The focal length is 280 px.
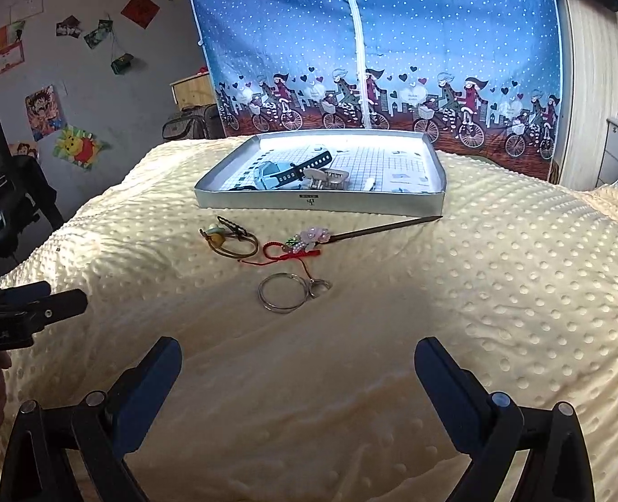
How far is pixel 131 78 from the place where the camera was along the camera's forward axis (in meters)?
1.640

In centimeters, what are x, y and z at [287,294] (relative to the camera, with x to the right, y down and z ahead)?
(-1.9, 4.0, 25.0)

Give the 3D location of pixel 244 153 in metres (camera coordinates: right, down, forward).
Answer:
(-0.126, -0.195, 0.518)

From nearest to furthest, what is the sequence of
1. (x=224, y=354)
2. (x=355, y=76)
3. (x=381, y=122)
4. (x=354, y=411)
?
1. (x=354, y=411)
2. (x=224, y=354)
3. (x=355, y=76)
4. (x=381, y=122)

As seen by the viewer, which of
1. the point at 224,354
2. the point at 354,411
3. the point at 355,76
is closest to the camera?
the point at 354,411

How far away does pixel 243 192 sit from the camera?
0.353 metres

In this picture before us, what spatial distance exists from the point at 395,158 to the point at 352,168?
83mm

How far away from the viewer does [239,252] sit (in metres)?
0.305

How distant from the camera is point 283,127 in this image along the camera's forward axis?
114.3 cm

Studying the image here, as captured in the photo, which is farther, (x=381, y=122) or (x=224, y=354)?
(x=381, y=122)

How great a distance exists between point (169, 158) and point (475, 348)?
747 mm

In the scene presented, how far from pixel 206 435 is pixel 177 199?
37.0 cm

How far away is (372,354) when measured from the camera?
18.4cm

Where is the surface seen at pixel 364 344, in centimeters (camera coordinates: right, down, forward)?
(4.1, 6.8, 19.3)

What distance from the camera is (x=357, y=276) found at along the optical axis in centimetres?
25.8

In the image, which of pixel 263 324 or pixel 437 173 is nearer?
pixel 263 324

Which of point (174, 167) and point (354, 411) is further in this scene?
point (174, 167)

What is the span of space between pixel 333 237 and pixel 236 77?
1.140 metres

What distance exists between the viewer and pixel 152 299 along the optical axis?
253 mm

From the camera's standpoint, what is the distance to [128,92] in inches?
65.86

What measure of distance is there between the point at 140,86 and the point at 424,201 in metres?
2.542

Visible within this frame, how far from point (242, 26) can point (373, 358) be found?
4.237ft

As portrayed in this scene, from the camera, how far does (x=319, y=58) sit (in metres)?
0.861
